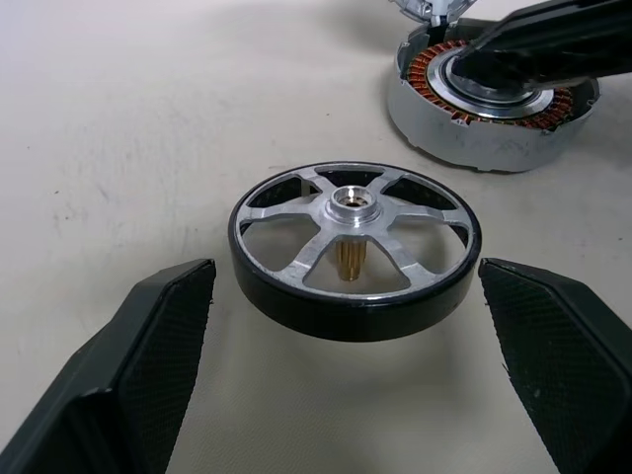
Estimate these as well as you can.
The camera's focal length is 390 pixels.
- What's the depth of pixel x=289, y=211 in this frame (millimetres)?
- 131 millimetres, roughly.
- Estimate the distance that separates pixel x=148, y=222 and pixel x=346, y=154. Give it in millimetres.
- I get 92 millimetres.
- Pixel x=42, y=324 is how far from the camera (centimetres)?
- Approximately 13.2 centimetres.
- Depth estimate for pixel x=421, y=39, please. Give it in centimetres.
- Roughly 20.0 centimetres from the viewpoint.
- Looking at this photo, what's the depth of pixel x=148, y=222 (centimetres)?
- Close to 16.0 centimetres.
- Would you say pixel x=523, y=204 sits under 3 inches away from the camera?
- no
